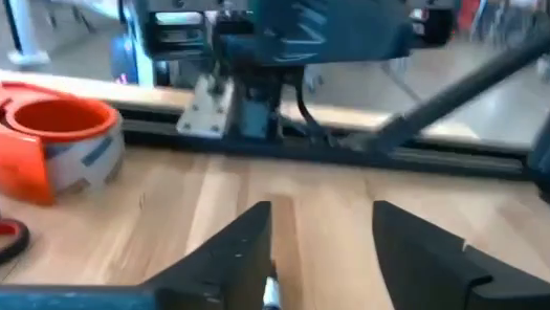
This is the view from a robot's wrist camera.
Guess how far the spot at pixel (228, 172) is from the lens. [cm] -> 35.8 cm
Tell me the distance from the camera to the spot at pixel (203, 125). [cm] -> 39.3 cm
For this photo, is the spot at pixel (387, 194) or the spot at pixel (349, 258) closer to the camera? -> the spot at pixel (349, 258)
